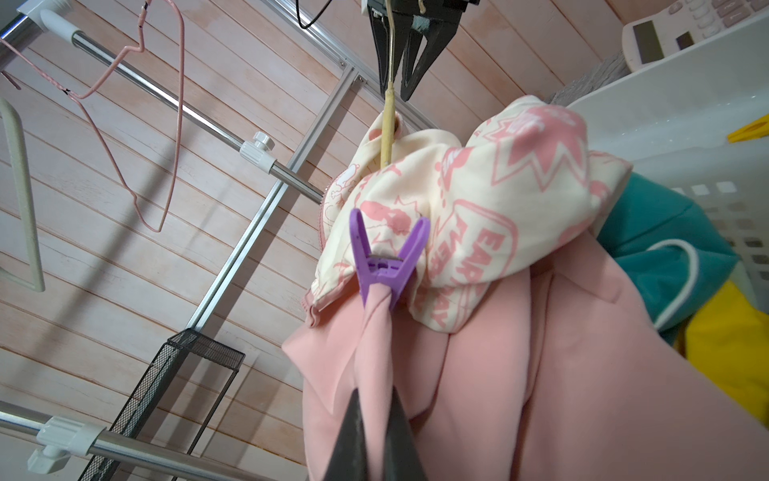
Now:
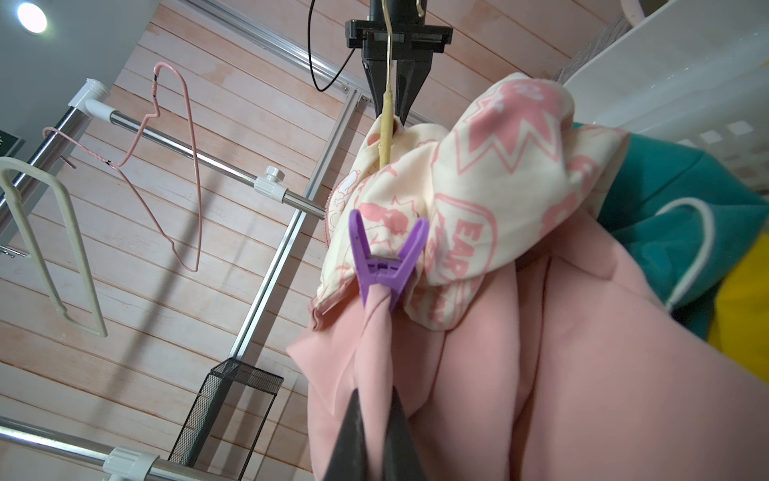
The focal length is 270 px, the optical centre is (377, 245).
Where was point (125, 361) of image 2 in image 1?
[61, 320]
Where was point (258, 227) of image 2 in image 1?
[232, 193]
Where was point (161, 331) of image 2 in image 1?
[107, 291]
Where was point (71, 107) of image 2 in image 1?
[21, 14]
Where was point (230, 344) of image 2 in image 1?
[189, 313]
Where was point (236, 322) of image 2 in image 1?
[197, 292]
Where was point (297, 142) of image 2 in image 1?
[285, 110]
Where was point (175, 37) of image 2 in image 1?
out of view
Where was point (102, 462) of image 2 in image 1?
[36, 431]
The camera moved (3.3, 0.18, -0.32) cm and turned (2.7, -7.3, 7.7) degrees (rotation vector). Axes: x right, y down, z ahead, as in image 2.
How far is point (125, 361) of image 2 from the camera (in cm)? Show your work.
Match in image 1: (61, 320)
Lens distortion: small, but non-square pixels can throw off triangulation
Depth by eye ≈ 61.0 cm
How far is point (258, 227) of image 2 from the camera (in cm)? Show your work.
Match in image 1: (232, 193)
Lens distortion: small
With the camera's turn undone = (232, 193) rotated by (-2.7, 7.3, -7.7) degrees = (270, 225)
Disparity in x = 270 − 258 = 12 px
Pixels from centre = 270 − 377 = -107 px
Depth = (focal length × move right − pixels from centre × move ahead) ÷ disparity = (270 × 3.3 − (-107) × (-0.32)) ÷ 12 = (891 − 34.24) ÷ 12 = 856.76 ÷ 12 = 71.4 cm
